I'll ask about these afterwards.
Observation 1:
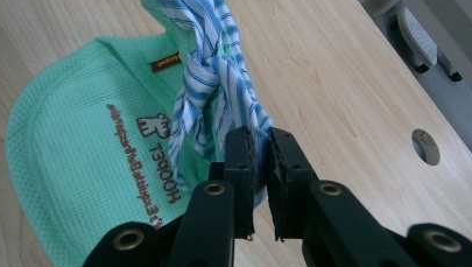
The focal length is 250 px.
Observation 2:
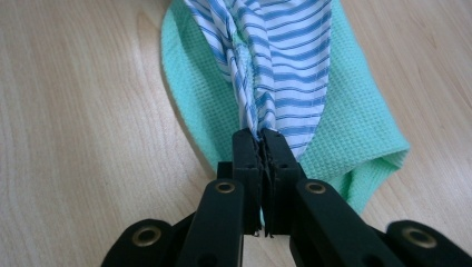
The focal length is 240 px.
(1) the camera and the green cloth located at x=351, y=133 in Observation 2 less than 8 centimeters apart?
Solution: no
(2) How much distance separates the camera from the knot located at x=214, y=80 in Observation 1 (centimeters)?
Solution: Depth: 10.0 centimeters.
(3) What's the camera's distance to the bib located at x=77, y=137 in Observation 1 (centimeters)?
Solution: Looks like 17.0 centimeters.
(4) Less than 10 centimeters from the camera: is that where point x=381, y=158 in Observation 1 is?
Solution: no
